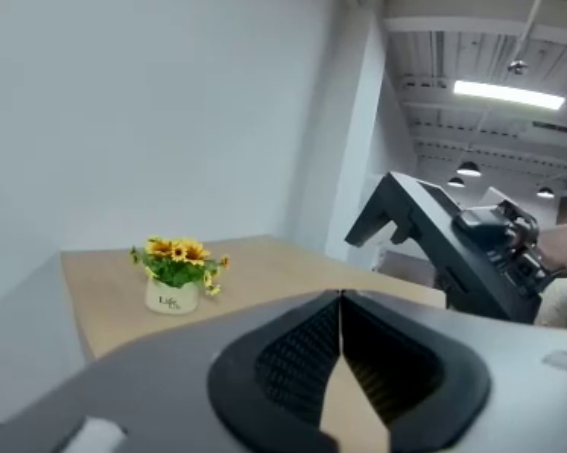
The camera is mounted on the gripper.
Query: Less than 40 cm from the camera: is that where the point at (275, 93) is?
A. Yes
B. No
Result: B
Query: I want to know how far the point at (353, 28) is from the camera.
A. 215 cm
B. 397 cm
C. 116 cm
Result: C
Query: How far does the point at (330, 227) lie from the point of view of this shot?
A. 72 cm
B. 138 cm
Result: B
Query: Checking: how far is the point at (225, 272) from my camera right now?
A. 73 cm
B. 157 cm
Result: A
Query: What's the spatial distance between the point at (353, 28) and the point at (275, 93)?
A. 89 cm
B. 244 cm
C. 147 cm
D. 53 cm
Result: A
